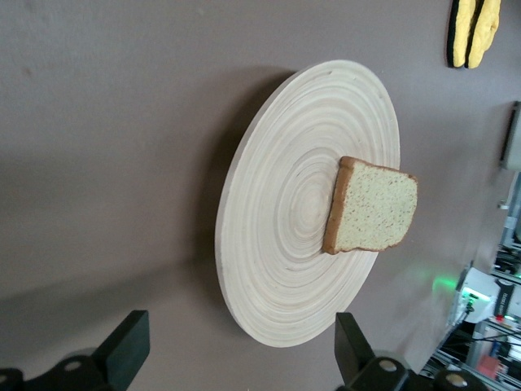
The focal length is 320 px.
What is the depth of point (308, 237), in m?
0.362
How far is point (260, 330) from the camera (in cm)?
29.9
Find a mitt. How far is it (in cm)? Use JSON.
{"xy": [470, 31], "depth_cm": 56.2}
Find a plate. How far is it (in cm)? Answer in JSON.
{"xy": [269, 269], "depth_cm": 31.4}
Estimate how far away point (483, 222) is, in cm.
119.4
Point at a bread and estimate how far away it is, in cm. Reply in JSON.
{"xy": [370, 204], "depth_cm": 38.9}
